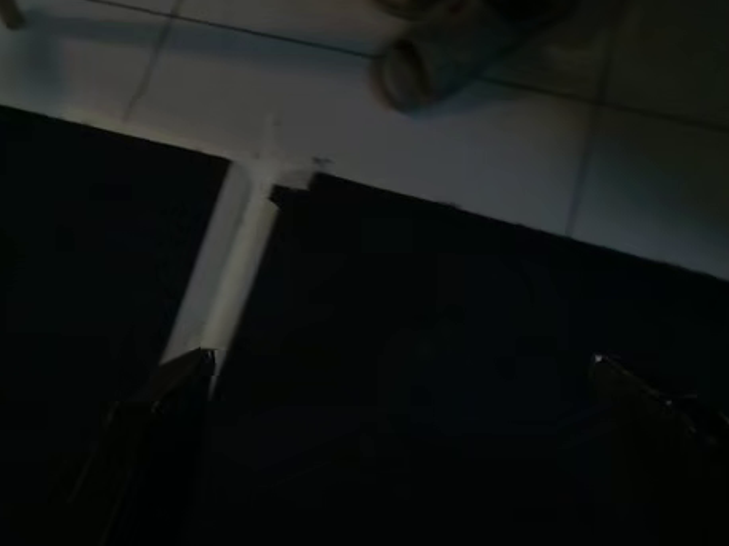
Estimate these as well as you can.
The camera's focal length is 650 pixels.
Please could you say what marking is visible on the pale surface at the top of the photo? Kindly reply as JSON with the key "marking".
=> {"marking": "thin dark lines"}
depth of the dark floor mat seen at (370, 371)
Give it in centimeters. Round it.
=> 41 cm
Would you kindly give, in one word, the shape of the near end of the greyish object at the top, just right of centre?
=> Round
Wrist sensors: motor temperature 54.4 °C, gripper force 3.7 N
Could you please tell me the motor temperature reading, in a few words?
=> It is 54.4 °C
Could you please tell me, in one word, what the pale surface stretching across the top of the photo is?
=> Floor
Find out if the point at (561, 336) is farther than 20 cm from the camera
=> yes
